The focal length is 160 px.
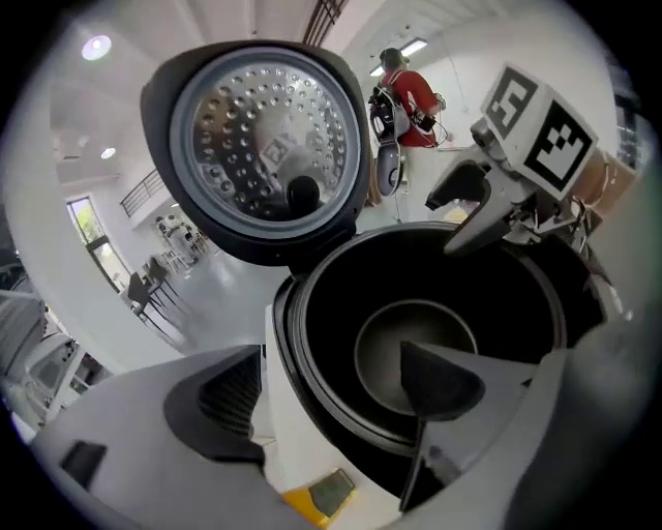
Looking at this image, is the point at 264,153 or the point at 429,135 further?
the point at 429,135

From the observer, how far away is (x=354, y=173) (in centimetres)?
21.8

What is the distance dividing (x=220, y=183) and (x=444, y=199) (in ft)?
0.909

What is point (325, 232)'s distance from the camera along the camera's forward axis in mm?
216

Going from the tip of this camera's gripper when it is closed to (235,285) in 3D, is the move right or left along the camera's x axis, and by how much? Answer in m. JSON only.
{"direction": "left", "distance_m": 1.303}

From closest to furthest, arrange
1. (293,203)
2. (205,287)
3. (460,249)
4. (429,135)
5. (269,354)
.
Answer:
(460,249), (293,203), (269,354), (429,135), (205,287)

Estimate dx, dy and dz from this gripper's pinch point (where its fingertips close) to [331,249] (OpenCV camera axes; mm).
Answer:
(-7, -76, 118)

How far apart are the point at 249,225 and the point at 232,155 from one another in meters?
0.074

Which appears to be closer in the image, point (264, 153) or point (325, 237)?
point (264, 153)

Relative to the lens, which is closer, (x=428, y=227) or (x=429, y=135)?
(x=428, y=227)

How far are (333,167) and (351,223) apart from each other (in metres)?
0.089

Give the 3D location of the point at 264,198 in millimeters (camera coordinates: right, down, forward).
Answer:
(-74, -75, 157)

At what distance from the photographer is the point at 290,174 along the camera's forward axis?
0.167m

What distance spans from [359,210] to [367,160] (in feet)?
0.272

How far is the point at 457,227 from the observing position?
142 millimetres

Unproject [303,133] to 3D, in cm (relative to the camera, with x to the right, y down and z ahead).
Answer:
(-3.3, -16.1, 15.4)

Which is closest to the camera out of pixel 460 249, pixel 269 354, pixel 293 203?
pixel 460 249

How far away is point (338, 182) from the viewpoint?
21.3 centimetres

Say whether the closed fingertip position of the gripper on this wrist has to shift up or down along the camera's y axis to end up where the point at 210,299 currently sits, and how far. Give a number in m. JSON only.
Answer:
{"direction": "down", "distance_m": 0.430}

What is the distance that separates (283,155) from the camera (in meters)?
0.153

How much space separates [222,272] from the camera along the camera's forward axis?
2.277 metres

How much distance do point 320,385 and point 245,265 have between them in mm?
2425

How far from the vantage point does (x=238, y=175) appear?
13.0cm

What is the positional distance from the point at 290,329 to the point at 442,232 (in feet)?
0.747

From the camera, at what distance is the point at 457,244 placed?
0.138 m

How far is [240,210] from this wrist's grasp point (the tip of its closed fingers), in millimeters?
153

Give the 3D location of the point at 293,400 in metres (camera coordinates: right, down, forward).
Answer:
(-0.069, 0.248, 0.228)
